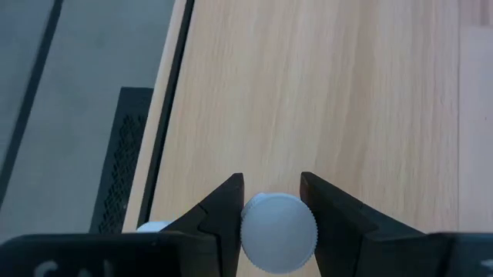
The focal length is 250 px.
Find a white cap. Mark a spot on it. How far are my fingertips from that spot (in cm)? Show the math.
Where the fingertips would meet: pixel (271, 184), depth ≈ 11.0 cm
White cap: pixel (278, 219), depth ≈ 8.1 cm
Forward = object depth − fingertip depth = 8.1 − 11.0 = -2.9 cm
Right of the fingertips ≈ 0.0 cm
Down from the fingertips ≈ 0.7 cm
Distance = √(forward² + right² + down²) = √((-2.9)² + 0.0² + 0.7²) = 3.0 cm
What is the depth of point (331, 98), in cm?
17.5
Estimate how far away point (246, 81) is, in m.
0.189
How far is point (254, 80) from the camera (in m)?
0.188
